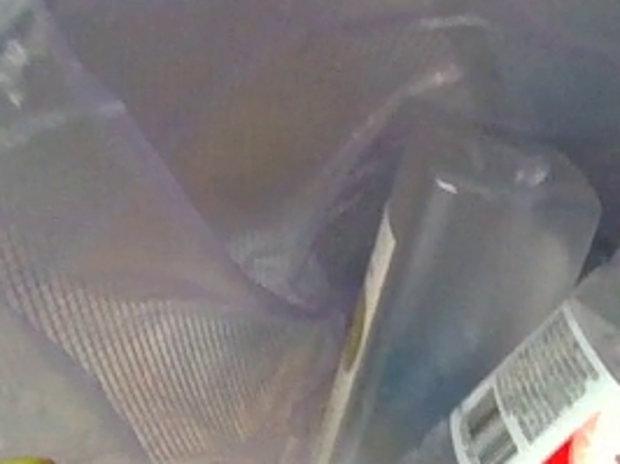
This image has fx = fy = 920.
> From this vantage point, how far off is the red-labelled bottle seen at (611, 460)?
Approximately 22.1cm.
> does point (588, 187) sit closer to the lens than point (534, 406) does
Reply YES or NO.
NO.
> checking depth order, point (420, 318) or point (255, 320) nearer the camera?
Point (420, 318).
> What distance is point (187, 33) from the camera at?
Approximately 22.4cm.
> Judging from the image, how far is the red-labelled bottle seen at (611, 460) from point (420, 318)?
Approximately 7.8cm.
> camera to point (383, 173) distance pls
Approximately 30.9cm.
